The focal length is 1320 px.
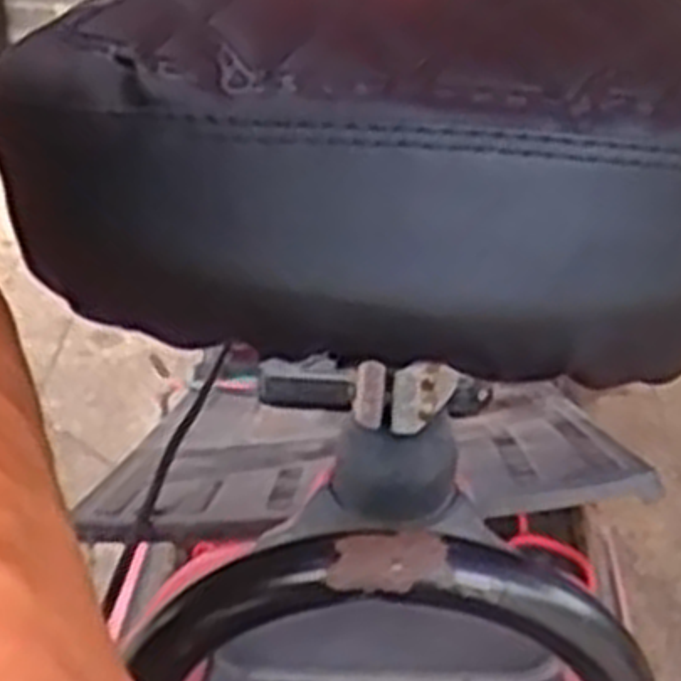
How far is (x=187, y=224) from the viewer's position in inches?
10.83

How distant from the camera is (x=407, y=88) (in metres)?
0.267

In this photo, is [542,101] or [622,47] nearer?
[542,101]

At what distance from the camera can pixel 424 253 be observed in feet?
0.878

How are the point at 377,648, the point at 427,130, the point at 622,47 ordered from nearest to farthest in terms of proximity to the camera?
the point at 427,130 < the point at 622,47 < the point at 377,648

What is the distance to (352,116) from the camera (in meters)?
0.263

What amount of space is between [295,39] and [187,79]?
2.6cm

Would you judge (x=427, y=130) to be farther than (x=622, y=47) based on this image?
No

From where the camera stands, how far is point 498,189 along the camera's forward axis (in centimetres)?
26.5

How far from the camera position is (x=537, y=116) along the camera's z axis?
0.867 feet

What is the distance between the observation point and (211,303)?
0.290 m

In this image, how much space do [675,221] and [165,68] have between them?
112 millimetres

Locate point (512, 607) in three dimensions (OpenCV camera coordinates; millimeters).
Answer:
(43, 67, 334)

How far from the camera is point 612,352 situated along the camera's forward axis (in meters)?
0.279

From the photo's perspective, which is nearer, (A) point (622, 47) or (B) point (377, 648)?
(A) point (622, 47)

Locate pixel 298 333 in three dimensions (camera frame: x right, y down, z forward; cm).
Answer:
(-0.9, -0.2, 28.3)

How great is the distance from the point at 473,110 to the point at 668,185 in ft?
0.146

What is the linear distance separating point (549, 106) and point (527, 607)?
135mm

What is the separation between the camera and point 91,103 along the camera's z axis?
0.283m

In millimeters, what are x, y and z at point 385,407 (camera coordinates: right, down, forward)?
(14, 21, 416)

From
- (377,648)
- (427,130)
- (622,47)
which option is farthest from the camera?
(377,648)

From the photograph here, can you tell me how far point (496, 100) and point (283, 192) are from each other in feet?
0.155
